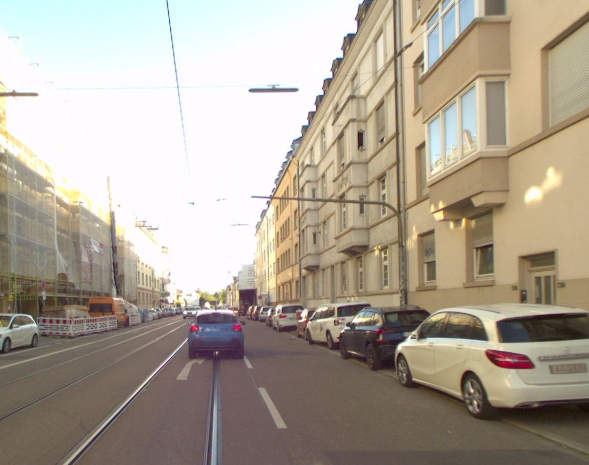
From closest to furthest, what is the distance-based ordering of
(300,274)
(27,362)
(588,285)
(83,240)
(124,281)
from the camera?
(588,285) → (27,362) → (83,240) → (300,274) → (124,281)

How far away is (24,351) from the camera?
17125 mm

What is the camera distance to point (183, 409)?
6646mm

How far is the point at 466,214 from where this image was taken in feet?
52.0

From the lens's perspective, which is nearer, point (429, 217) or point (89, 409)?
point (89, 409)

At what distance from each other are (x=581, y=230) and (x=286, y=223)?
42.9 meters

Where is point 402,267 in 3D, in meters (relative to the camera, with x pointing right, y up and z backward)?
(4.06, -1.47, -19.49)

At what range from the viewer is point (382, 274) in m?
23.3

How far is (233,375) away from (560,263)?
303 inches

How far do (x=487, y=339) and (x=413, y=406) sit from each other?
158 centimetres

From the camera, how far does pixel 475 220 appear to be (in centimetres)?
1578

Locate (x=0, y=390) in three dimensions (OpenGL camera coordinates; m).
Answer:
(-5.70, -2.98, -8.05)

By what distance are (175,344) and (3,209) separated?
14.5 metres

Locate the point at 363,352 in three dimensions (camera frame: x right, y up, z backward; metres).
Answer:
(1.70, -3.04, -12.26)

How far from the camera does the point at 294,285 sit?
158ft

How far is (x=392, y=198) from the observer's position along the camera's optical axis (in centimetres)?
2208

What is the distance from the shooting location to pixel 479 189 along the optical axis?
13.8m

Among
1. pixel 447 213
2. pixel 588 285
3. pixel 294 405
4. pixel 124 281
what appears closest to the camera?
pixel 294 405

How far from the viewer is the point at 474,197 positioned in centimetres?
1422

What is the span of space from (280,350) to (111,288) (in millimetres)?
31876

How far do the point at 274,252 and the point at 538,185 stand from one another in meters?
53.0

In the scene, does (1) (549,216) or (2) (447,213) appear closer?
(1) (549,216)

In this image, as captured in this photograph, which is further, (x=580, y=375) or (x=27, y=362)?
(x=27, y=362)
